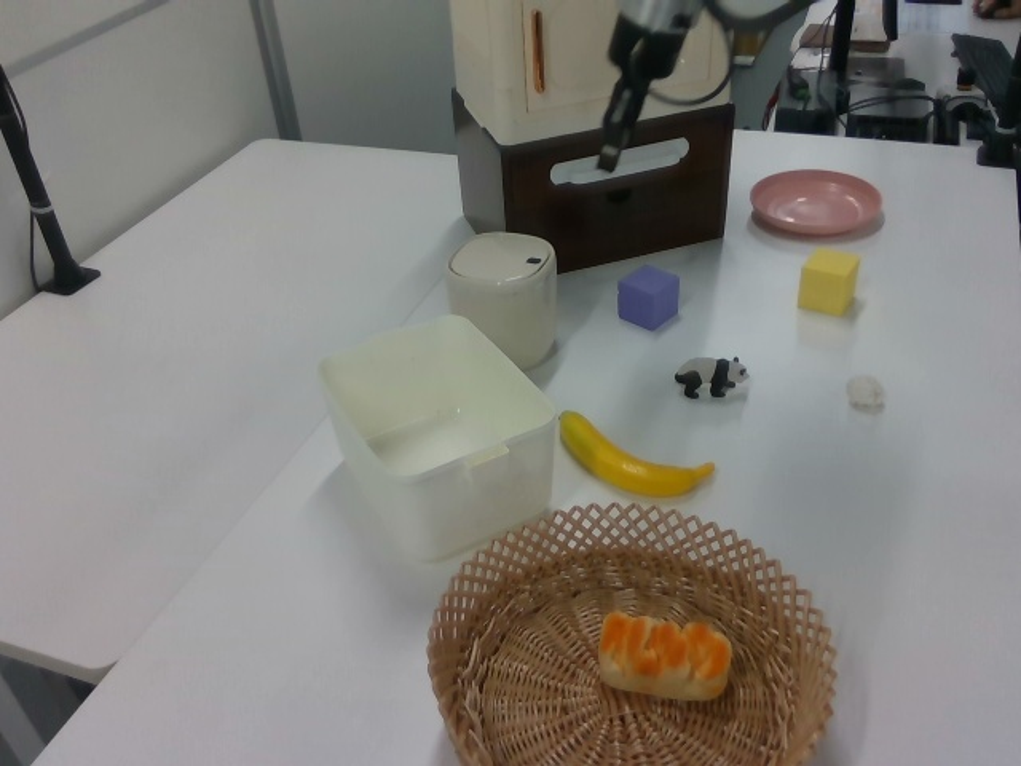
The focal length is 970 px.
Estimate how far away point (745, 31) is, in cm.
87.2
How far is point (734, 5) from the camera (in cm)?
84.1
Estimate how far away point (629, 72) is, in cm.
100.9
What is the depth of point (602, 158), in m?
1.105
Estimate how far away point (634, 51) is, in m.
0.994
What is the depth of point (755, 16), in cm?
84.4
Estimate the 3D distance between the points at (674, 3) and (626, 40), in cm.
6.4
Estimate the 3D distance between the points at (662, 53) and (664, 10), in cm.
4.9
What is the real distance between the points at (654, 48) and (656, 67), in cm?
2.2
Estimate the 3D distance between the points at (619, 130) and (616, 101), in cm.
3.1
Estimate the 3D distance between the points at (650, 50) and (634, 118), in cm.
8.8
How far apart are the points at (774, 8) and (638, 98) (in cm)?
22.4
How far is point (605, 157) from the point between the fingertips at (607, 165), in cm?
2.3
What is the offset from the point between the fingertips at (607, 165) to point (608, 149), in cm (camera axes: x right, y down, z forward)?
-0.1, -1.1, -2.9
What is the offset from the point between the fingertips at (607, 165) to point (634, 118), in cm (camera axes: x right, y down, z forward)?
2.3, -3.6, -6.5
